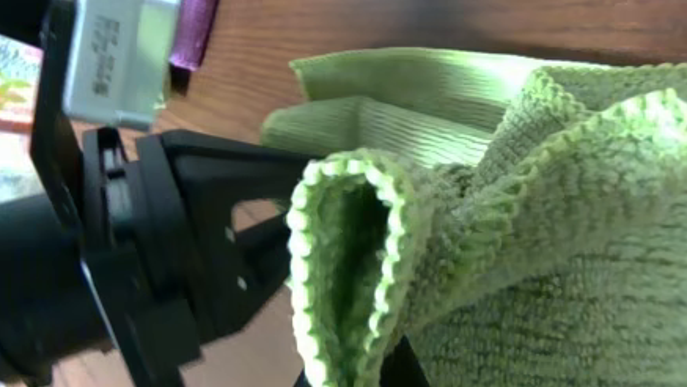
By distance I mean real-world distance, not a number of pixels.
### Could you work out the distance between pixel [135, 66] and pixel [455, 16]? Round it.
12 cm

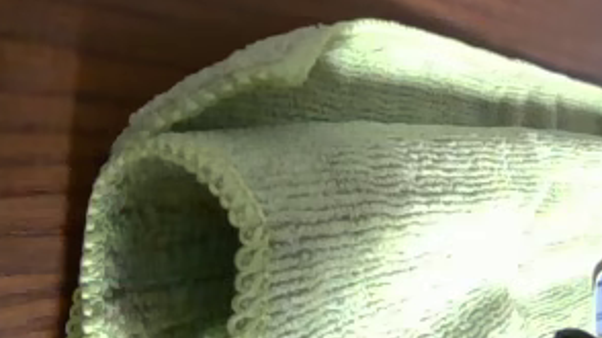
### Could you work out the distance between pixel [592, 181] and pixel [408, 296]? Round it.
14 cm

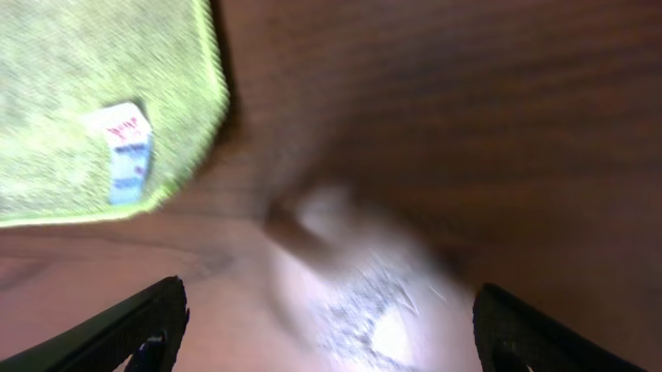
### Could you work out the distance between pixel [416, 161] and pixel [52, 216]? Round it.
15 cm

